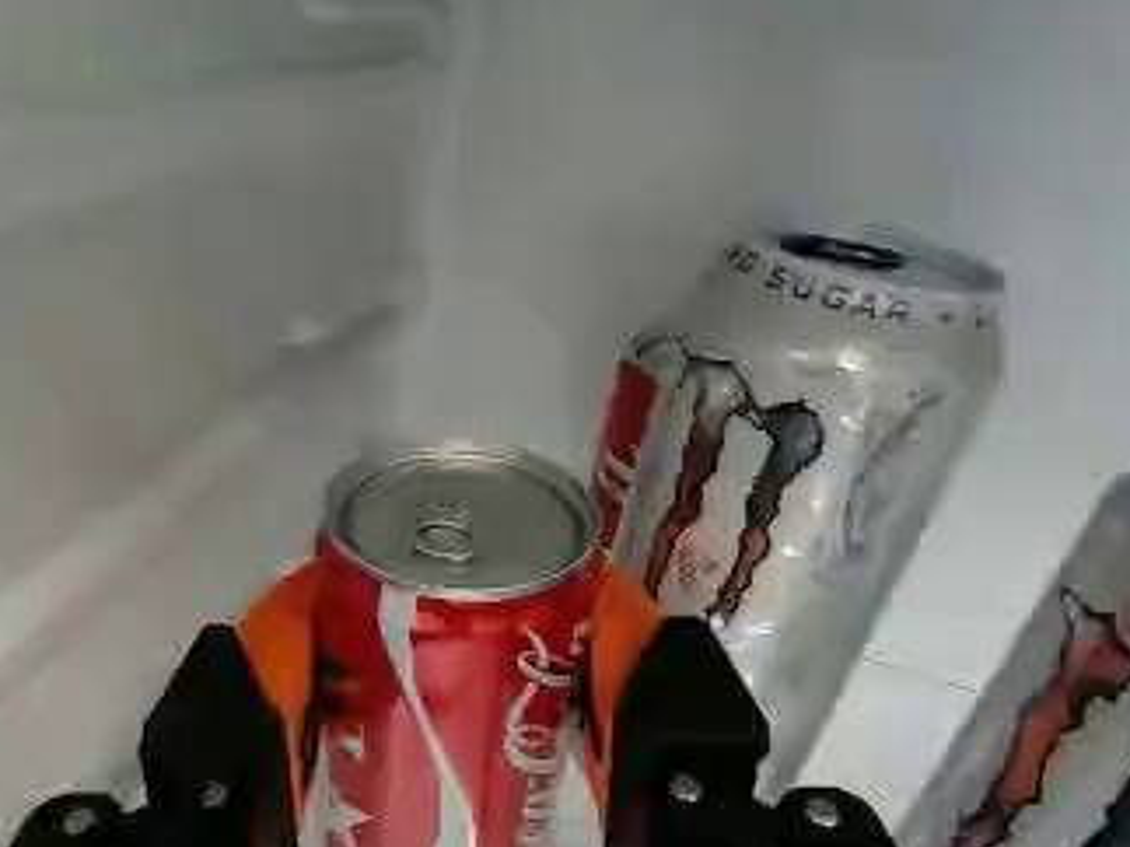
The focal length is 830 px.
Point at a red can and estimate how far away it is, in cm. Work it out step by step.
Position in the image: (453, 547)
Edge pixels: (320, 681), (568, 704)
Size in pixels = sqrt((568 - 320)**2 + (704 - 681)**2) = 249 px
Actual size ~ 4.7 cm
Distance from the camera = focal length * actual size / size in pixels = 830 * 4.7 / 249 = 15.7 cm
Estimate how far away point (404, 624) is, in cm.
14.5
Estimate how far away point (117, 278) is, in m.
0.16
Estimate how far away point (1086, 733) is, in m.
0.10
